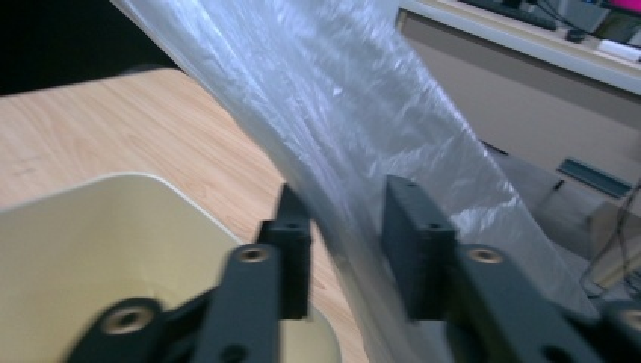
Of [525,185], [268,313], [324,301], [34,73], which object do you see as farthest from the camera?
[525,185]

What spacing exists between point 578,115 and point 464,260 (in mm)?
1354

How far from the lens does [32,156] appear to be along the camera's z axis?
1.200 ft

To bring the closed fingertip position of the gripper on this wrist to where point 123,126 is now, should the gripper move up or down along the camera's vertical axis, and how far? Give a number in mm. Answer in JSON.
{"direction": "up", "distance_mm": 81}

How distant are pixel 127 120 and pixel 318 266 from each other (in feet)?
1.115

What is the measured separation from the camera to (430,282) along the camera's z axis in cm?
7.6

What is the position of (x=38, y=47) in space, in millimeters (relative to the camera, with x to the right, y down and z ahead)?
(-899, -427, 1043)

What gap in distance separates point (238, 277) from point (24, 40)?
1.369 meters

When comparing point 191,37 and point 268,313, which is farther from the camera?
point 191,37

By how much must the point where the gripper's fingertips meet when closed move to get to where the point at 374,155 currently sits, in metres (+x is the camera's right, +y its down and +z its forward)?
(0.015, -0.018, 0.031)

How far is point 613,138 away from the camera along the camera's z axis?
1069mm

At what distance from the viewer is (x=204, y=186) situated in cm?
38.9

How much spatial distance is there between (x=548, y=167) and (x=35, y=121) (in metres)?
1.469

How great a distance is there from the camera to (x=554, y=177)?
6.139 feet

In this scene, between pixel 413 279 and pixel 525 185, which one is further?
pixel 525 185

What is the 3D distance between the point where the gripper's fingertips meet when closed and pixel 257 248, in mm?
48

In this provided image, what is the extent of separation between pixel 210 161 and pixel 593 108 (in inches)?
48.64

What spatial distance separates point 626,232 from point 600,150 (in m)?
0.342

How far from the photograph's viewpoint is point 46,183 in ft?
1.116

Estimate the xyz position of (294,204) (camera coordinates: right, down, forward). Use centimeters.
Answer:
(-0.7, 0.7, 9.0)

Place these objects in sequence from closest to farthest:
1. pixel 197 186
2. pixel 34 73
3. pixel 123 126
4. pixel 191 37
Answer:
pixel 191 37 → pixel 197 186 → pixel 123 126 → pixel 34 73

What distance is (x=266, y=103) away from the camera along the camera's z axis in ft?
0.353

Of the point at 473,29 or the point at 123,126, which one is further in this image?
the point at 473,29

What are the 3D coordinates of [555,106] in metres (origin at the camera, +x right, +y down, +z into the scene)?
(0.817, -0.258, 1.128)

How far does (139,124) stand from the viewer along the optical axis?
0.454 m

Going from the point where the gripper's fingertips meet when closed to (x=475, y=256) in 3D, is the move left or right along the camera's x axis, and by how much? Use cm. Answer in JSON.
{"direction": "right", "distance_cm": 2.4}

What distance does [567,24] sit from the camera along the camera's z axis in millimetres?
1348
